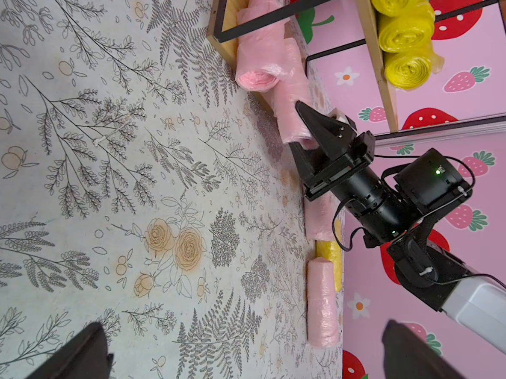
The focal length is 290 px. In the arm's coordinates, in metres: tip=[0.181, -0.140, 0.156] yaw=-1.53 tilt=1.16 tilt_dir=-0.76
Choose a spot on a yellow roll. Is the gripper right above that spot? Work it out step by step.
Yellow roll: at (404, 30)
Spot straight below the gripper: (36, 293)
Offset right in the picture: about 0.222 m
Offset up in the picture: about 0.230 m
Picture right, in the arm's axes = (cos(yaw), sin(yaw)) = (cos(-1.53), sin(-1.53)) = (0.041, -0.999)
Picture up, in the arm's axes = (-sin(yaw), cos(yaw)) = (0.999, 0.041)
Move = offset right * picture right + offset up * picture up = 0.222 * (0.041, -0.999) + 0.230 * (0.999, 0.041) = (0.239, -0.212) m
Goal = tip + move = (0.181, -0.140) + (0.239, -0.212) = (0.420, -0.352) m
Length of the move = sqrt(0.239^2 + (-0.212)^2) = 0.319 m
Lined up (within 0.02 m)? 0.319 >= 0.02, so no
